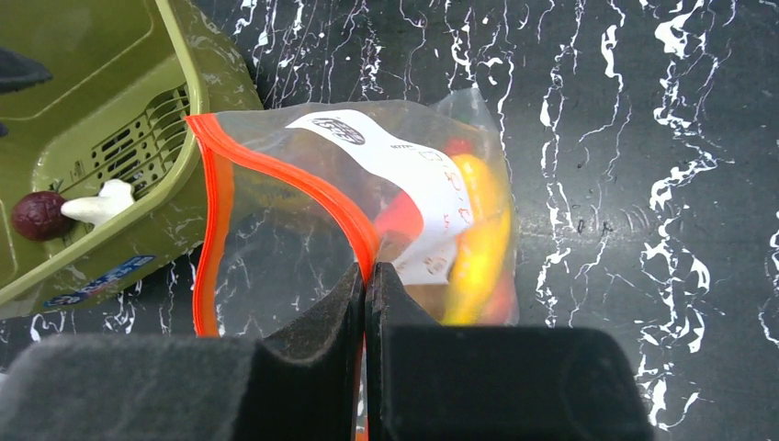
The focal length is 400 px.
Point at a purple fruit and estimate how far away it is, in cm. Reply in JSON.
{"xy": [39, 222], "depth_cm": 46.4}
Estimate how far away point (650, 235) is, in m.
0.349
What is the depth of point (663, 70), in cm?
36.2
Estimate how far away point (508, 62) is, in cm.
40.2
